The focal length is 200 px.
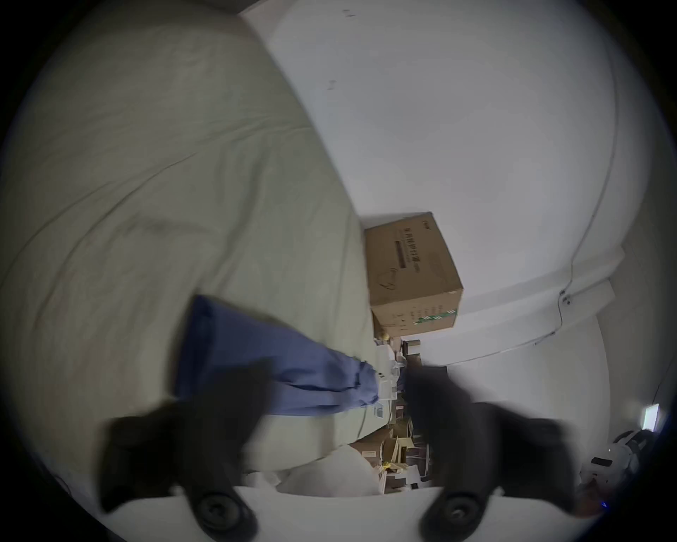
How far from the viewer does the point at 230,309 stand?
0.225 meters

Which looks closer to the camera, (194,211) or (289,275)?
(194,211)

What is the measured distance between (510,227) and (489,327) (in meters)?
2.190

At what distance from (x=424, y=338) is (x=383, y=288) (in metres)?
2.381

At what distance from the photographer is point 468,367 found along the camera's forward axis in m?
2.545

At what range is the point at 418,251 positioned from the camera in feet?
3.616

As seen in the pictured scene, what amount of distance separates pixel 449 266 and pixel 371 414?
2.664 feet

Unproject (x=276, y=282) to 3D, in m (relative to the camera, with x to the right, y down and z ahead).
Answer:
(-0.106, 0.018, 0.333)

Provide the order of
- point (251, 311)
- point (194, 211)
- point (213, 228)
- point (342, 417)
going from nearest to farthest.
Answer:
point (194, 211), point (213, 228), point (251, 311), point (342, 417)

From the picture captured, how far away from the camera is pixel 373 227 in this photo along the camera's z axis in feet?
4.485

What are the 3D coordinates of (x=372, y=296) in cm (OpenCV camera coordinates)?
(17.7, 12.9, 104.9)

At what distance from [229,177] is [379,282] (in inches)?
36.79

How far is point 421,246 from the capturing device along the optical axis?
1115 mm

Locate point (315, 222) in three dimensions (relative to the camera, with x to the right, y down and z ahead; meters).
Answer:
(-0.066, -0.139, 0.550)

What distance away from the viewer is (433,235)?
3.694 ft

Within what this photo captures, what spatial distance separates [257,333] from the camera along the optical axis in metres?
0.233

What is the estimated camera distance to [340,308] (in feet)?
1.926

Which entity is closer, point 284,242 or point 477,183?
point 284,242

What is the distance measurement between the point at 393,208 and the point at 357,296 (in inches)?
28.92

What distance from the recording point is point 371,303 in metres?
1.024

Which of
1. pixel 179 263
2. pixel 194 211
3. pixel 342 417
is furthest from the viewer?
pixel 342 417

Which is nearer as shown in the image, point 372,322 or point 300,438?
point 300,438

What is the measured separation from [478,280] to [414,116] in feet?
5.936
